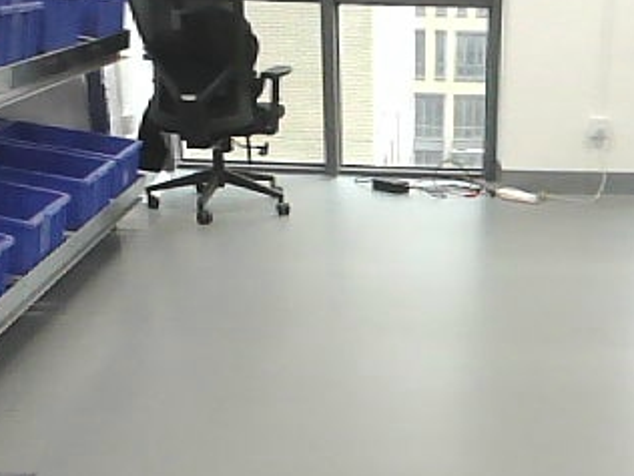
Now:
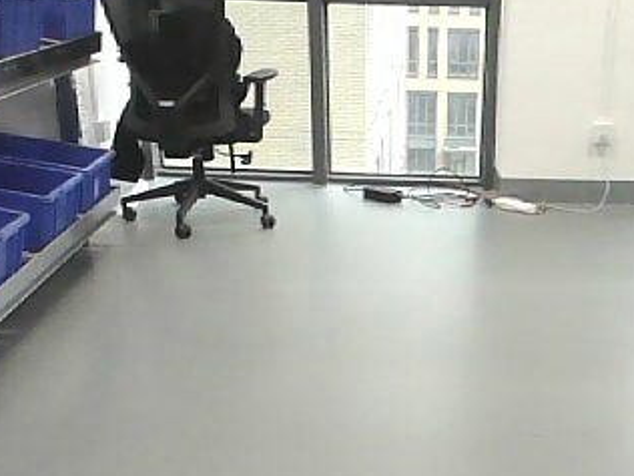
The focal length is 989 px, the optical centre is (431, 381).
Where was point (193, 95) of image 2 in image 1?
[213, 89]
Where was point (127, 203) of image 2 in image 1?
[151, 192]
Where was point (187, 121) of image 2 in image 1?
[208, 114]
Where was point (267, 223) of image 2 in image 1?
[283, 211]
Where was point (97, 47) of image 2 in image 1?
[125, 44]
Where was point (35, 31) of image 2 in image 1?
[73, 28]
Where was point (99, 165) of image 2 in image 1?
[128, 153]
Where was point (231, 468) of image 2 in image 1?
[256, 419]
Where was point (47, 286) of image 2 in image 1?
[80, 265]
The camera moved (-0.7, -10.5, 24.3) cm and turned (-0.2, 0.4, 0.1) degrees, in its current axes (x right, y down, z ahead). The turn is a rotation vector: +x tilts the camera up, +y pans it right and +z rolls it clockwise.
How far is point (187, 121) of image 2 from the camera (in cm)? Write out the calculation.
Same point in image 1: (208, 114)
Lens distortion: small
Corrected for the turn = (208, 114) rotated by (0.2, -0.4, -0.1) degrees = (200, 110)
Shift in x = 200 - 187 = 13 px
Pixels from centre = 200 - 431 = -231 px
Depth = (focal length * move right - pixels from centre * move ahead) / shift = (989 * (-0.7) - (-231) * 24.3) / 13 = (-692.3 - (-5613.3)) / 13 = 4921 / 13 = 378.5 cm
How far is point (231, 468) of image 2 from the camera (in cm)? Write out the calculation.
Same point in image 1: (256, 419)
Lens distortion: small
Corrected for the turn = (256, 419) rotated by (0.2, -0.4, -0.1) degrees = (249, 416)
Shift in y = 416 - 468 = -52 px
Pixels from centre = 416 - 381 = 35 px
Depth = (focal length * move down - pixels from centre * move ahead) / shift = (989 * (-10.5) - 35 * 24.3) / (-52) = (-10384.5 - 850.5) / (-52) = -11235 / (-52) = 216.1 cm
